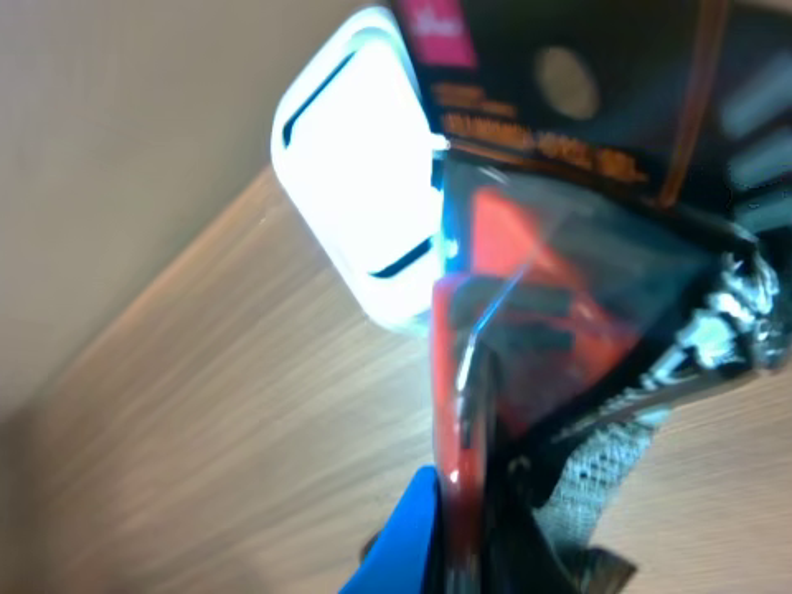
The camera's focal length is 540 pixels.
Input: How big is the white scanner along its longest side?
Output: It's about 12.7 cm long.
